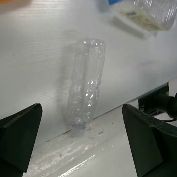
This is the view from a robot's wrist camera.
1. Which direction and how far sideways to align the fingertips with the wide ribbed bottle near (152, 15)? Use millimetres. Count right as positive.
165
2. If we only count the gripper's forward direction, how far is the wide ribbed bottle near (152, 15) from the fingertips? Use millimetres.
277
